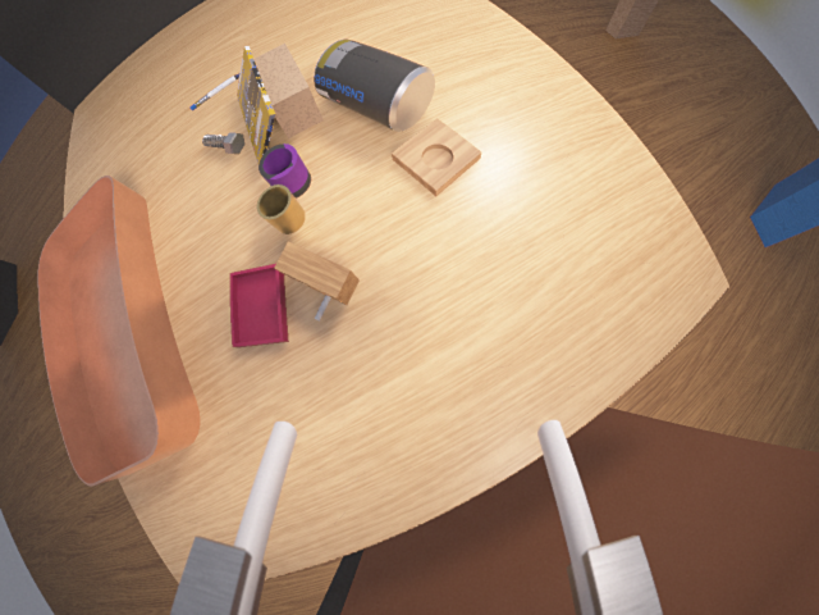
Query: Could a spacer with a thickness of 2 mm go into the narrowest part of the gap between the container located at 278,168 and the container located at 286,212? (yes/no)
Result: Yes.
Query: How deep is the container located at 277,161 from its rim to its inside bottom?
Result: 42 mm.
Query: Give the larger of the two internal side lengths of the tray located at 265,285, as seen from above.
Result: 66 mm.
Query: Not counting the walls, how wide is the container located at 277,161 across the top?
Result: 31 mm.
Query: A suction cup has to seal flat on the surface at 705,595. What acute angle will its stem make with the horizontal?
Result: 0°.
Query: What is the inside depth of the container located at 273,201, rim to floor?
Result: 38 mm.
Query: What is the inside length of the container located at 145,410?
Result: 340 mm.
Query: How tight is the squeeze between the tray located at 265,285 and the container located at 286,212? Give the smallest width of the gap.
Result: 33 mm.
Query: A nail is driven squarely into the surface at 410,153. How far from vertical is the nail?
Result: 0°.
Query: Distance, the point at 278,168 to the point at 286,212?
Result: 71 mm.
